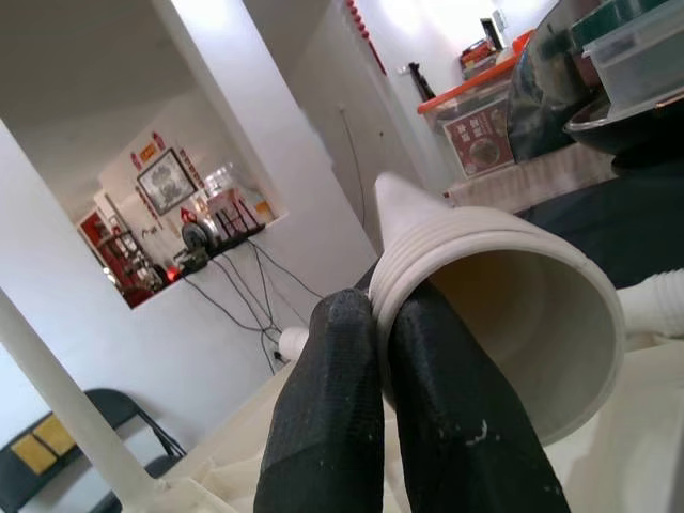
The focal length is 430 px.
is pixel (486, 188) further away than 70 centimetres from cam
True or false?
true
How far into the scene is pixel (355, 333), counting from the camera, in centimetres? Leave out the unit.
7.2
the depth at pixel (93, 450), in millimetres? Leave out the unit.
504
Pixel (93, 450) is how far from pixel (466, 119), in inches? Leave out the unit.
45.8
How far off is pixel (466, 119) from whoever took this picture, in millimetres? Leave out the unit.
1252
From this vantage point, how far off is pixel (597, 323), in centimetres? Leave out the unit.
9.2
